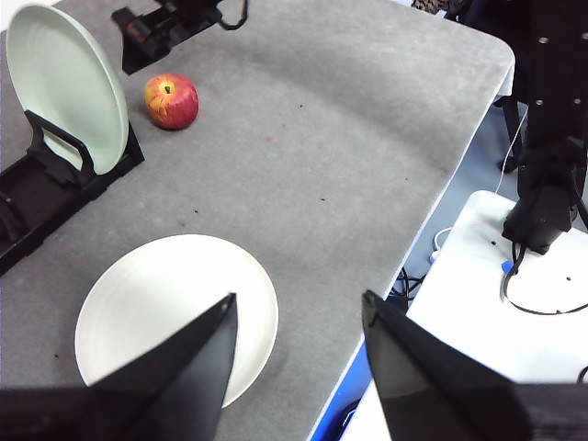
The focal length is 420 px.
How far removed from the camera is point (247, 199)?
0.55 m

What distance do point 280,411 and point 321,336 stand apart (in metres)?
0.09

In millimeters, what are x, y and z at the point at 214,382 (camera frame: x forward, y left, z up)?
(105, 22, -40)

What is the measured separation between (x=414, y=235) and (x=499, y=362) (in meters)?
0.17

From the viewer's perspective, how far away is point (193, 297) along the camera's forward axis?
46.6 centimetres

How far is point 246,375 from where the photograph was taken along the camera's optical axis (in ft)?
1.36

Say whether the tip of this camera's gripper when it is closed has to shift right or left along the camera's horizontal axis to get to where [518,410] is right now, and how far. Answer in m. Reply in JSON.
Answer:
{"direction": "right", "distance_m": 0.028}

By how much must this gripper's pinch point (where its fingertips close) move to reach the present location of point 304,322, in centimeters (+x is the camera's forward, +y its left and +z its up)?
(32.6, -0.4, -8.4)

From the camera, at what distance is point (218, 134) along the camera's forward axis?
2.012ft

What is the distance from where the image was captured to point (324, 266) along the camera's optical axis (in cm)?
49.9

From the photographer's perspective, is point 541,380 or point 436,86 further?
point 436,86

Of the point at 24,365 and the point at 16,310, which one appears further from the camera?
the point at 16,310

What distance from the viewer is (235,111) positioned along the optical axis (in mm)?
642

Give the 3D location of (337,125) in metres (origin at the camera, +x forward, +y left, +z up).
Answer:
(0.636, -0.056, 0.146)

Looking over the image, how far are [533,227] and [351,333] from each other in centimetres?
24.9

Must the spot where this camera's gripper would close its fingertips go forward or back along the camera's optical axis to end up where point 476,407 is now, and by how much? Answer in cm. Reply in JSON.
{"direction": "back", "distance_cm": 6.7}

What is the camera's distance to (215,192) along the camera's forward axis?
1.815 feet

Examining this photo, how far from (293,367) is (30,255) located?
33.1 centimetres

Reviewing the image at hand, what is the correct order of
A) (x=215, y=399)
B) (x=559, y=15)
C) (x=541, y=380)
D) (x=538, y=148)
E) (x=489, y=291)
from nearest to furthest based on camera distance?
(x=215, y=399), (x=559, y=15), (x=538, y=148), (x=541, y=380), (x=489, y=291)

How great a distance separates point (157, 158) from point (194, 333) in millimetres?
522

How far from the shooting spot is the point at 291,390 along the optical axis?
41.8 centimetres

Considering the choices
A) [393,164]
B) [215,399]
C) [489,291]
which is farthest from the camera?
[393,164]

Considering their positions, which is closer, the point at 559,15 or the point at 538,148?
the point at 559,15

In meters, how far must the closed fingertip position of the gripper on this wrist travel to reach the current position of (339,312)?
0.34

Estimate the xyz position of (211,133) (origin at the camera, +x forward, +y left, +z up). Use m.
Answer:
(0.613, 0.131, 0.129)

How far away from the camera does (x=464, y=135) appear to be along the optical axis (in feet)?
2.09

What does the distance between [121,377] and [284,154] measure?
1.741 ft
